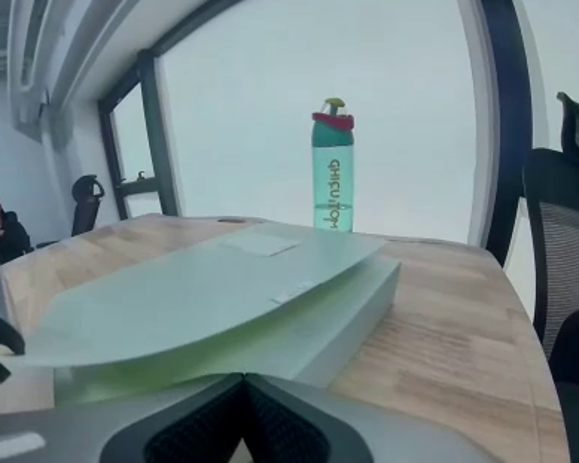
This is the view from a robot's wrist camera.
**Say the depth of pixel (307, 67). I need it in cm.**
78.9

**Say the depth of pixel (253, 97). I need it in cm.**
93.4

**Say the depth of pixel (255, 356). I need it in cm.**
12.1

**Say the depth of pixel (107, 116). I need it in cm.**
155.4

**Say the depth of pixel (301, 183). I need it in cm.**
94.4

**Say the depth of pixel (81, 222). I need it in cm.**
97.6

